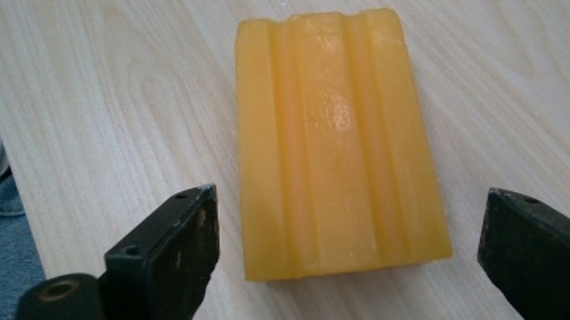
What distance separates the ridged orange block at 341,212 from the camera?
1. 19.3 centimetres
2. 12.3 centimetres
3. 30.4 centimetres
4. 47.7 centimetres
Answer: 2
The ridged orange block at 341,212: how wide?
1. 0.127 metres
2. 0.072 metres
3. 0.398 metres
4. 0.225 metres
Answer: 2
